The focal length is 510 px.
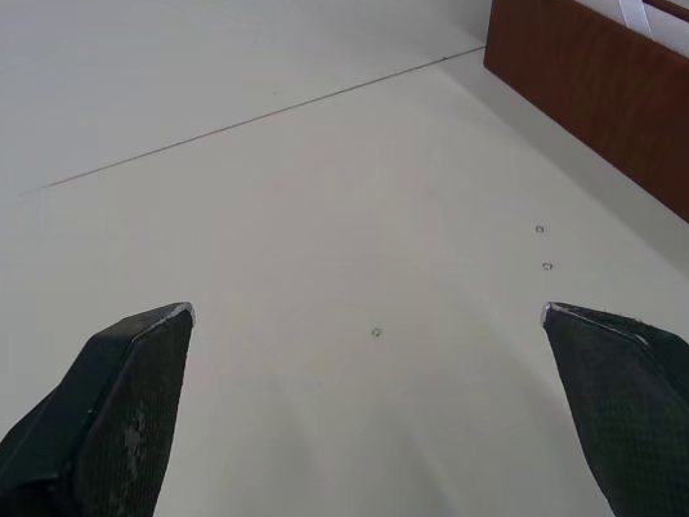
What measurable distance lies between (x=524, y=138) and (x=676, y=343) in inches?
7.16

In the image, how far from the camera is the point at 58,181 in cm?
24.3

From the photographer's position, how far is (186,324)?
0.10 m

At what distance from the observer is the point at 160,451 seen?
0.260 ft

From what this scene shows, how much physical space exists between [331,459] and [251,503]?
0.02 meters

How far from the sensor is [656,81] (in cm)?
18.9

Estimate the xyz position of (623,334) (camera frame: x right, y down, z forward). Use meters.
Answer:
(0.041, 0.011, 0.076)

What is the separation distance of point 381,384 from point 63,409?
0.353 ft

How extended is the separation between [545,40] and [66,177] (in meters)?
0.24

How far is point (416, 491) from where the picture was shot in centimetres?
13.3

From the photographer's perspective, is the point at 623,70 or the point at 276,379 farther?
the point at 623,70

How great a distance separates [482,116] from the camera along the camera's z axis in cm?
25.1

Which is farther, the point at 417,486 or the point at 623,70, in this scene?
the point at 623,70

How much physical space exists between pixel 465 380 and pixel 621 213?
0.10 metres

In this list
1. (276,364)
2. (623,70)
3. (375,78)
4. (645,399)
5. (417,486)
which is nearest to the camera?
(645,399)

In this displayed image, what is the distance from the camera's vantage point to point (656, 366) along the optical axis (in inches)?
2.72

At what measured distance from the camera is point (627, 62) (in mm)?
198

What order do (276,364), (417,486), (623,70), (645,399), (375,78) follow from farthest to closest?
(375,78)
(623,70)
(276,364)
(417,486)
(645,399)

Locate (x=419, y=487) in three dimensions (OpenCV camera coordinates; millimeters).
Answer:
(20, 61, 134)

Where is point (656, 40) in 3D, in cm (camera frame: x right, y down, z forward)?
(11.1, -7.8, 18.6)

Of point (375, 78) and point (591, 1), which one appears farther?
point (375, 78)

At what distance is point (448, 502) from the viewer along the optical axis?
5.12 inches
